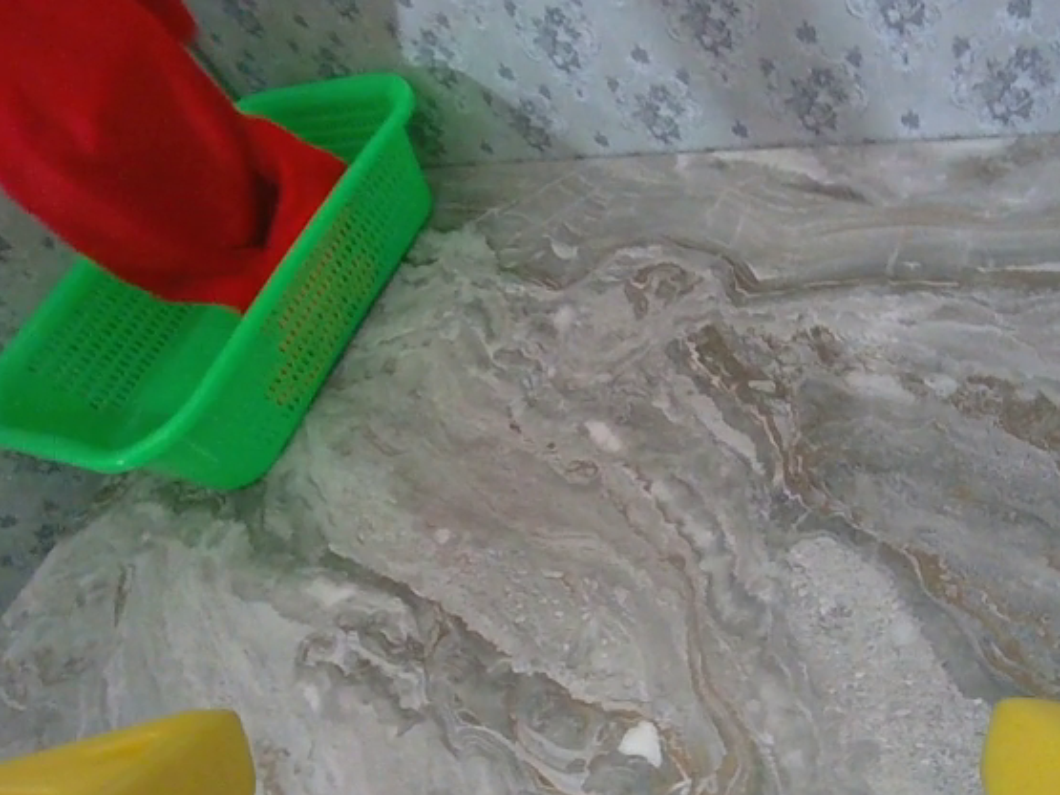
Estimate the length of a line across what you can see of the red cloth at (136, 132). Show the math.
Actual size ≈ 14.5 cm
Edge pixels: (63, 237), (190, 57)
Size in the image = √((190 - 63)² + (237 - 57)²) = 220 px
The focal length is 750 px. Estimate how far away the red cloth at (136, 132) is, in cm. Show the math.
Distance from the camera = focal length × actual size / size in the image = 750 × 14.5 / 220 = 49.4 cm
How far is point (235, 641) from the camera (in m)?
0.46
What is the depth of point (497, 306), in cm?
54.6
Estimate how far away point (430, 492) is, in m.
0.47
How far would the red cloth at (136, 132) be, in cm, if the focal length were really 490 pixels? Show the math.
Distance from the camera = focal length × actual size / size in the image = 490 × 14.5 / 220 = 32.3 cm
